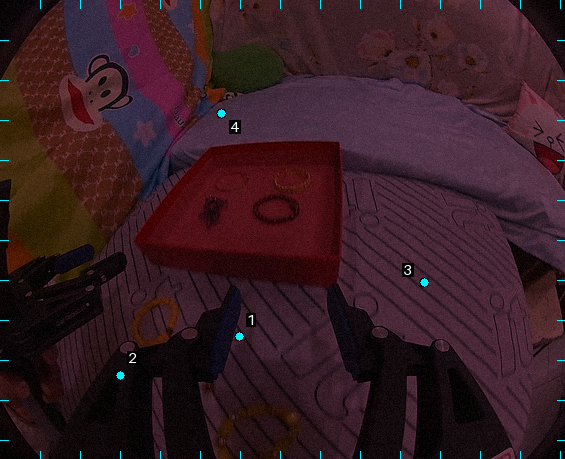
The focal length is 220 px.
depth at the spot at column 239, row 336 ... 189 mm
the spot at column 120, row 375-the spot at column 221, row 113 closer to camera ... The spot at column 120, row 375
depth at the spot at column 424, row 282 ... 198 mm
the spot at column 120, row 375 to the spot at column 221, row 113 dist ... 703 mm
